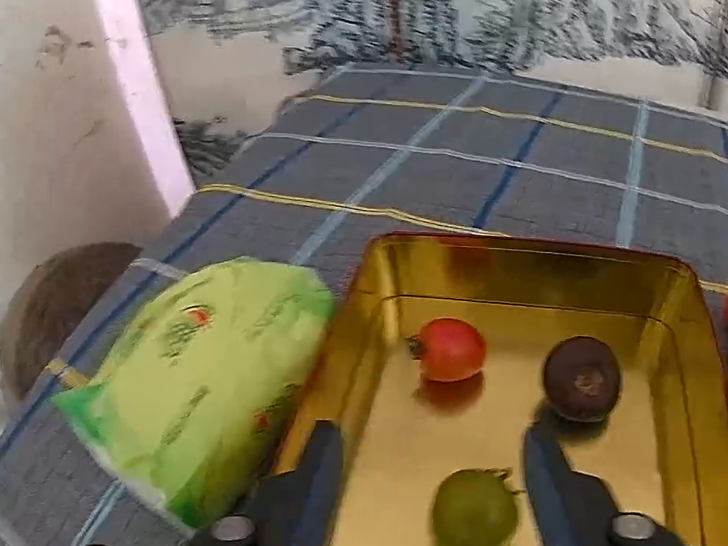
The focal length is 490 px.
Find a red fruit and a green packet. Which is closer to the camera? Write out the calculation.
Red fruit: at (447, 347), depth ~ 23.3 cm
Green packet: at (183, 408), depth ~ 17.9 cm
Depths: 17.9 < 23.3
Closer to the camera: green packet
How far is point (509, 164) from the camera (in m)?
0.414
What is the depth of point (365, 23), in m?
0.657
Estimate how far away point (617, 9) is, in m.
0.574
